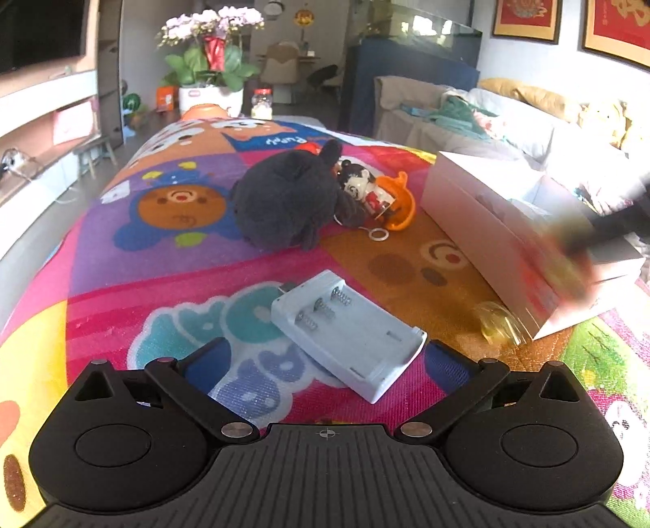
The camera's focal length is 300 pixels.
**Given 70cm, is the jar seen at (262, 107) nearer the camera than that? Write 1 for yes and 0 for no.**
0

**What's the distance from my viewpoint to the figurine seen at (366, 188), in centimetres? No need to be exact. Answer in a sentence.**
The camera is separated from the figurine seen at (366, 188) by 25cm.

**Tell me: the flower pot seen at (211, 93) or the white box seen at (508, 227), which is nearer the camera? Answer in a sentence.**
Measured from the camera, the closer of the flower pot seen at (211, 93) and the white box seen at (508, 227) is the white box.

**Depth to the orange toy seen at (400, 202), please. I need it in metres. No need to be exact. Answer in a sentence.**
The orange toy seen at (400, 202) is at a depth of 0.26m.

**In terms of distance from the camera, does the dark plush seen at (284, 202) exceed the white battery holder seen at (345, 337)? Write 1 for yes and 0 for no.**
1

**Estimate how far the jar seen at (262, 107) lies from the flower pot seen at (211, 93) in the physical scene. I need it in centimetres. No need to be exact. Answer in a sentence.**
From the flower pot seen at (211, 93) to the jar seen at (262, 107) it is 22cm.

